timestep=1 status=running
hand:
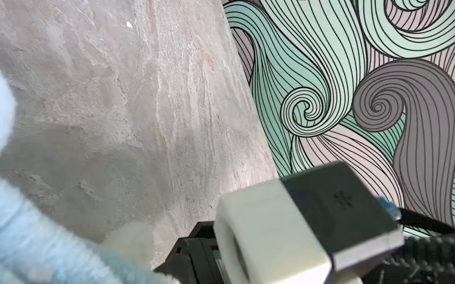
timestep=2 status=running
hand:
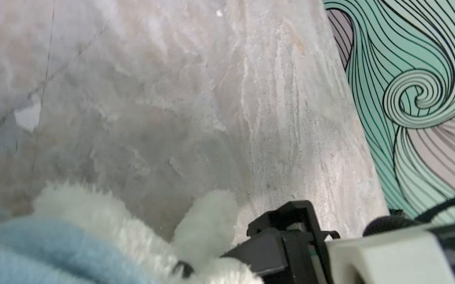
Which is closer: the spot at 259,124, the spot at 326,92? Closer: the spot at 259,124
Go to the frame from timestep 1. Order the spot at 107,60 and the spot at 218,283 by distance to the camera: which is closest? The closer one is the spot at 218,283.
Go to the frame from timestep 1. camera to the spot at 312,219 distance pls Roughly 7.6 centimeters.
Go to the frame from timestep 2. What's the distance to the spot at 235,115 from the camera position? The spot at 235,115 sits about 32.9 centimeters away.
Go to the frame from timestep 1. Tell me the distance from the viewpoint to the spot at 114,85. Roughly 28.0 centimeters from the viewpoint.
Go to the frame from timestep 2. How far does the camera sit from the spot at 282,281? I'd estimate 13.9 centimeters.
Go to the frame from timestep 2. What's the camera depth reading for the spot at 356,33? Looks like 63.2 centimeters.
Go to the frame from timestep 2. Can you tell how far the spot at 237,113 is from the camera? 33.2 centimeters or so.
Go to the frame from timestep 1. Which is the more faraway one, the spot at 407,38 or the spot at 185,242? That's the spot at 407,38.
